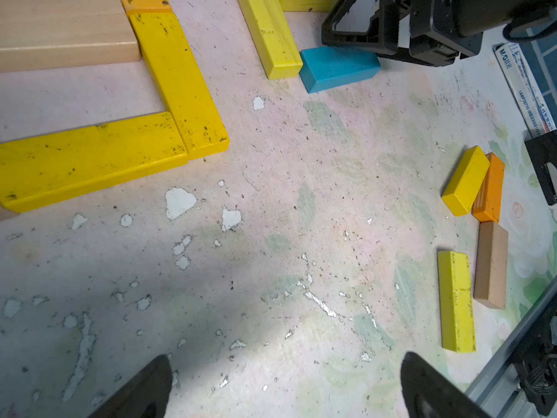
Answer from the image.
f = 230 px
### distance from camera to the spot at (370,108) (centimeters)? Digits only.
24.4

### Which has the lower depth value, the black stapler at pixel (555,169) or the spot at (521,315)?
spot at (521,315)

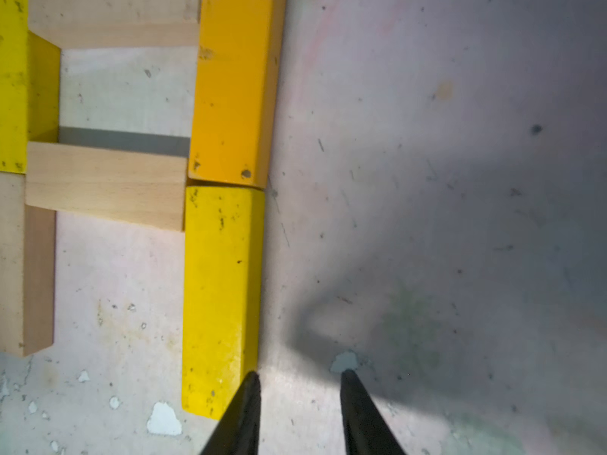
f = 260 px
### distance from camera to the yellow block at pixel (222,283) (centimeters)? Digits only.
10.3

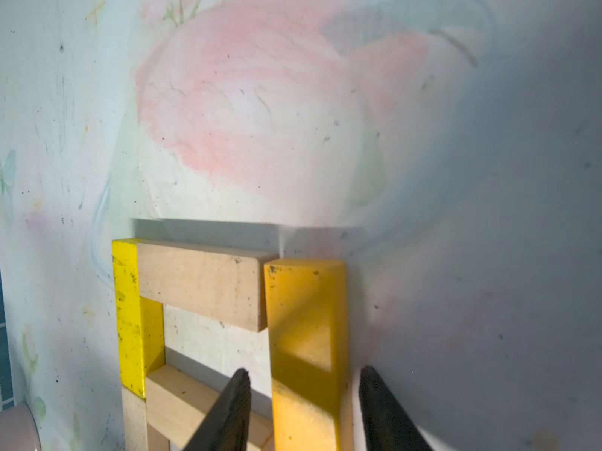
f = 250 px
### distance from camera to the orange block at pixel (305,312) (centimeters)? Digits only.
8.6

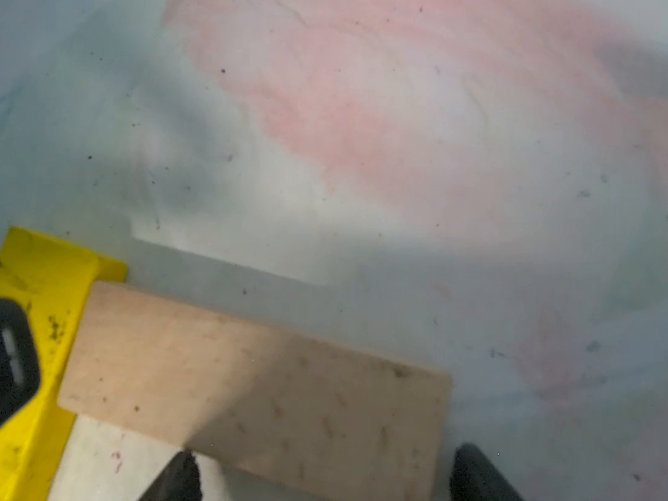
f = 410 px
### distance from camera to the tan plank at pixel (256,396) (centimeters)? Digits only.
9.4

